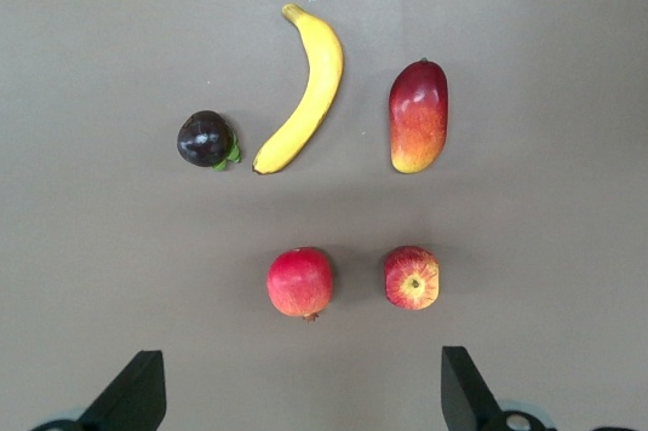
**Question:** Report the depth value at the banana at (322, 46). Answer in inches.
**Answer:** ~20 in

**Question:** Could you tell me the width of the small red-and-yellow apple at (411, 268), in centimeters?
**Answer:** ~6 cm

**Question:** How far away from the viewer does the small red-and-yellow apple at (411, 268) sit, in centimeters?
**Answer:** ~52 cm

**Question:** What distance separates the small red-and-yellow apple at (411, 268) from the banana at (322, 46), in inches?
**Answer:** ~10 in

